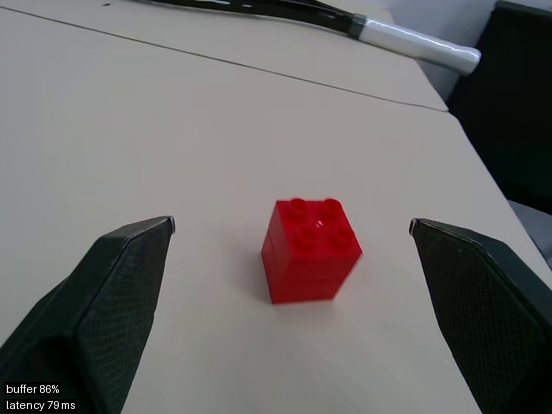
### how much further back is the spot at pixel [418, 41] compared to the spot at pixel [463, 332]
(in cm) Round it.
40 centimetres

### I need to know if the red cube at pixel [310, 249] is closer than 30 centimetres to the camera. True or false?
True

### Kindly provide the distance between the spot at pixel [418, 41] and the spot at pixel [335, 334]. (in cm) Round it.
46 centimetres

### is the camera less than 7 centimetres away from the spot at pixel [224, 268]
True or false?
False

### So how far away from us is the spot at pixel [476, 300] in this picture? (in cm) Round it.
7 centimetres

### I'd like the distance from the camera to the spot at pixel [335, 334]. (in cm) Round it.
14 centimetres

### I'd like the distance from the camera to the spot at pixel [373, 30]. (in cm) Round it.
46 centimetres

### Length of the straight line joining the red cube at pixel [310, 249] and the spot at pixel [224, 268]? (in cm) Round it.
4 centimetres

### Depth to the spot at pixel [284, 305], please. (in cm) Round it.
15 centimetres

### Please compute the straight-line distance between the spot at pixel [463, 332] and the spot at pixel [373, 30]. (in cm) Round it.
48 centimetres

